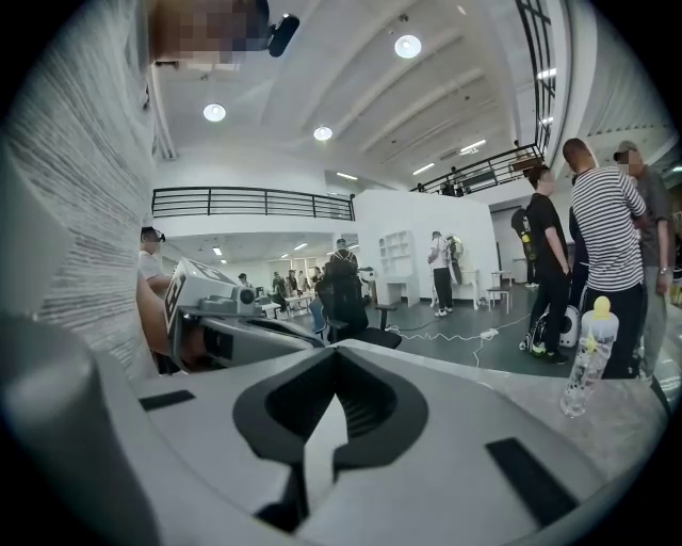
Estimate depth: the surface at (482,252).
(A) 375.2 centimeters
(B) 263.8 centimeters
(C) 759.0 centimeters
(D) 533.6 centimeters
B
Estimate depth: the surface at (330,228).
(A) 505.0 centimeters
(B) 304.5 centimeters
A
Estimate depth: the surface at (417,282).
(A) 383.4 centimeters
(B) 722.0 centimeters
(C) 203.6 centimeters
A
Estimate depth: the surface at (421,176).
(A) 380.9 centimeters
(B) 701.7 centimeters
B
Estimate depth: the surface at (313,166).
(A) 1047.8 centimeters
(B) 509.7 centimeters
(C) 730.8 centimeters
B
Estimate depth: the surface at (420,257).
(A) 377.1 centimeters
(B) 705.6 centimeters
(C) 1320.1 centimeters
A
